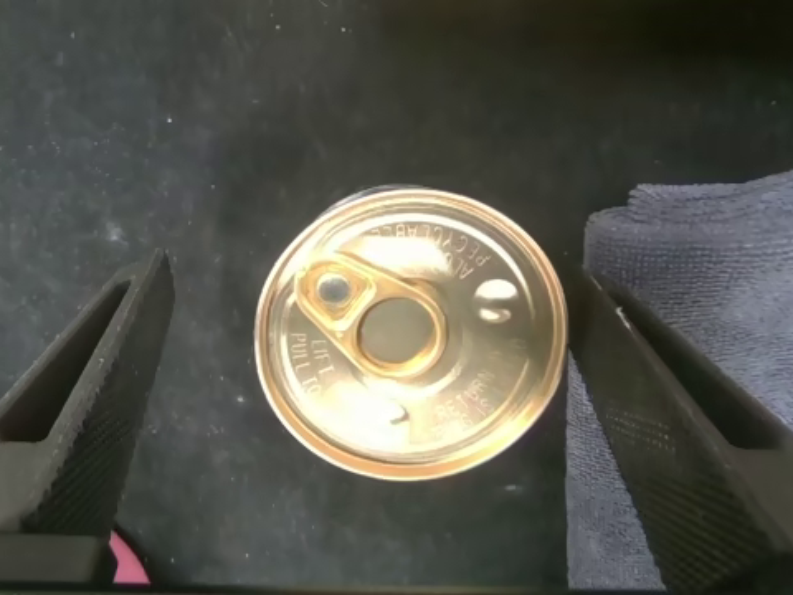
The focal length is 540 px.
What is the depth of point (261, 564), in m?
0.18
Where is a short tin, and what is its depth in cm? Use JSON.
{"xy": [412, 331], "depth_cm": 11.3}
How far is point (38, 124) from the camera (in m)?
0.14
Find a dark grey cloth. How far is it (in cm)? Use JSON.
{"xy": [762, 295], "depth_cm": 11.9}
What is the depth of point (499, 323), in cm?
11.1
